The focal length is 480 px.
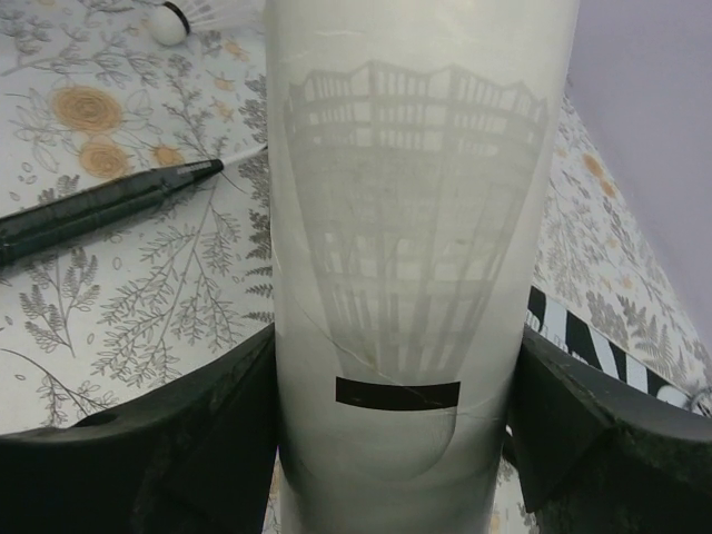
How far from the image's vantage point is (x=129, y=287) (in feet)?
0.938

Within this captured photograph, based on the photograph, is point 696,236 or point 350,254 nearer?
point 350,254

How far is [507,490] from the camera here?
0.336 m

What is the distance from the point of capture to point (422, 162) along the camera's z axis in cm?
8.5

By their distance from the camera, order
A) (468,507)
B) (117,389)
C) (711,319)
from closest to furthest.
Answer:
(468,507) → (117,389) → (711,319)

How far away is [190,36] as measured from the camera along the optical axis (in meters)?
0.402

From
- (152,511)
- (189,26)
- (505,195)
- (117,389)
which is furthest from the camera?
(189,26)

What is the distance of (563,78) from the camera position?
9.4cm

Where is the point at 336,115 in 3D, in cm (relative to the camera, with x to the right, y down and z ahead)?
(-0.3, -2.7, 8.6)

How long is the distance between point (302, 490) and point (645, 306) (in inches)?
22.19

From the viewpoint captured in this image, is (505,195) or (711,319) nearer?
(505,195)

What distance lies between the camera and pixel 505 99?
8.5 cm

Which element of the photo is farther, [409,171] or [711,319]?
[711,319]

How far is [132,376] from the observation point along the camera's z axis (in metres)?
0.264

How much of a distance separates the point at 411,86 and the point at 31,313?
0.253m

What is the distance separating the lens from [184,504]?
7.5 cm

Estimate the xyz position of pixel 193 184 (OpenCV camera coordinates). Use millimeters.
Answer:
(-105, -54, 322)

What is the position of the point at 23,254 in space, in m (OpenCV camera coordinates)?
(-0.165, -0.006, 0.253)

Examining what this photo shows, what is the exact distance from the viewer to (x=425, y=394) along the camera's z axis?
0.324 feet

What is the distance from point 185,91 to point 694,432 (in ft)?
1.274

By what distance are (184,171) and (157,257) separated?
57 millimetres

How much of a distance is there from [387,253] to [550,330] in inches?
14.34

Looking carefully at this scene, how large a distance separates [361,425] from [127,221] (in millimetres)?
242
